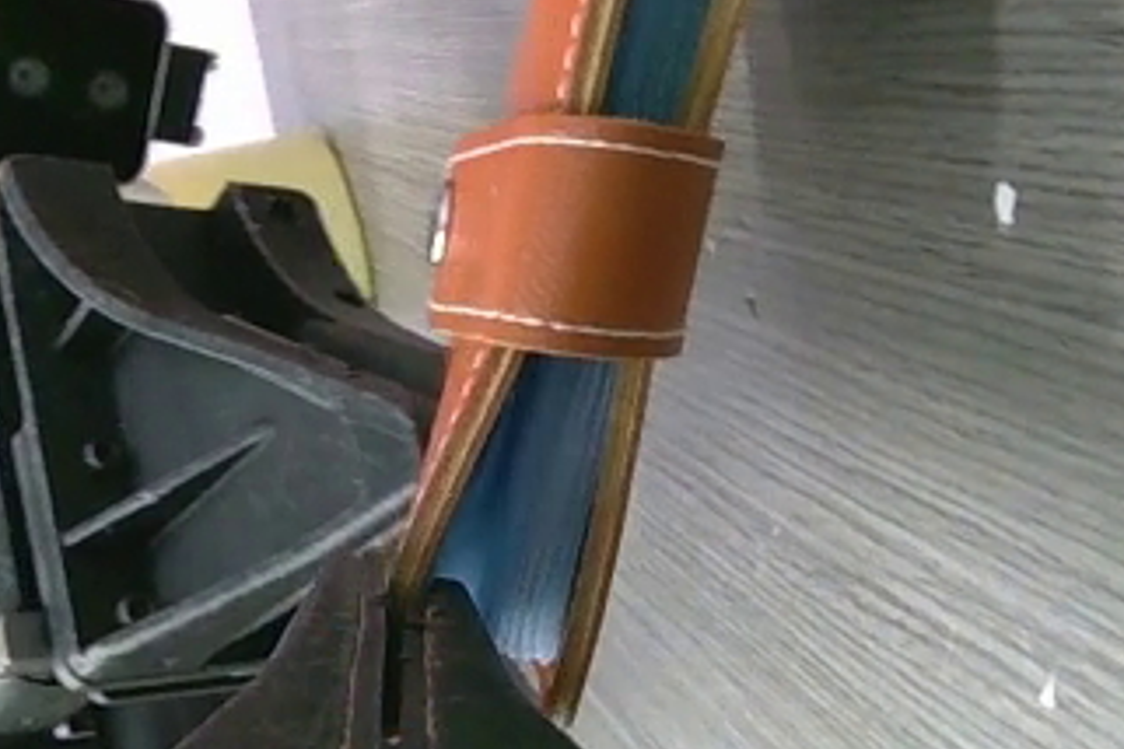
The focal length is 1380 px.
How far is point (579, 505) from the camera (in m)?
0.139
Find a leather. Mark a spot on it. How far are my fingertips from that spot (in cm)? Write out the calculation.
Where the fingertips would meet: at (396, 598), depth ~ 14.9 cm
Leather: at (576, 215), depth ~ 12.5 cm
Ahead = object depth - fingertip depth = 12.5 - 14.9 = -2.4 cm
Right of the fingertips ~ 1.7 cm
Down from the fingertips ~ -3.8 cm
Distance = sqrt(ahead**2 + right**2 + down**2) = sqrt((-2.4)**2 + 1.7**2 + (-3.8)**2) = 4.8 cm
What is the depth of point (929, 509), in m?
0.187
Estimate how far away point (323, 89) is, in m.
0.545
